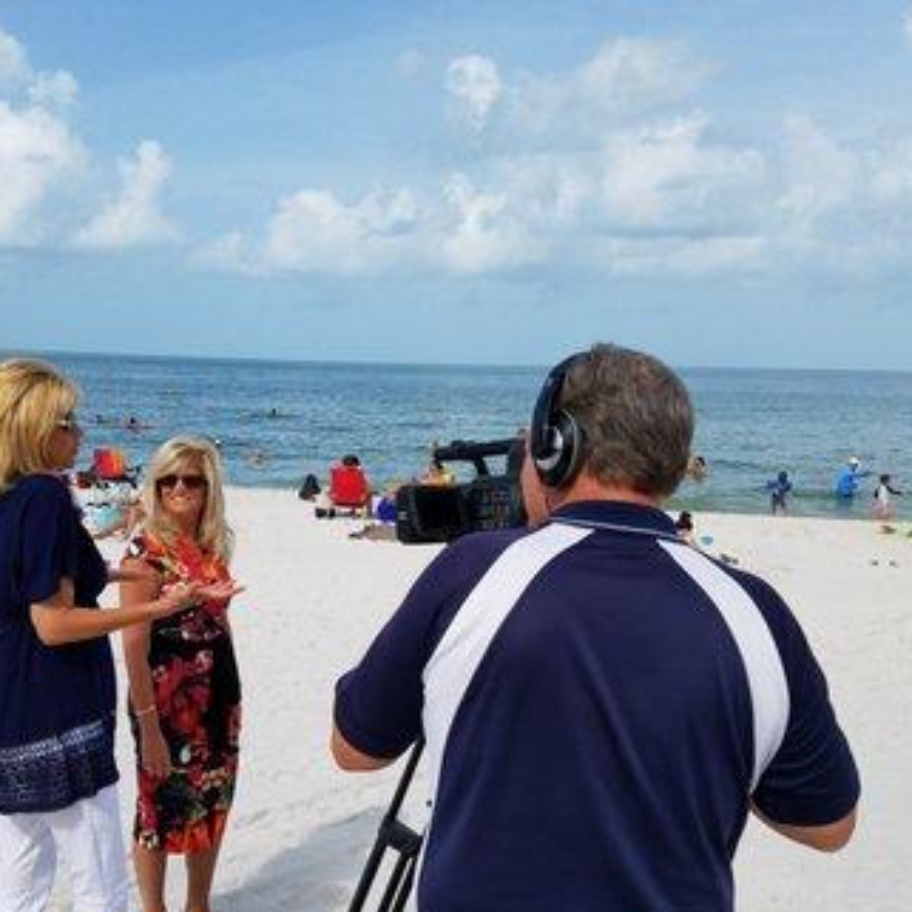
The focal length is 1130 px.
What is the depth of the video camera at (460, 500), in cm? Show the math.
Edge pixels: (395, 494), (521, 494)
Actual size ≈ 26.9 cm
Size in the image = 521 − 395 = 126 px
Distance from the camera = focal length × actual size ÷ size in the image = 1130 × 26.9 ÷ 126 = 241.2 cm
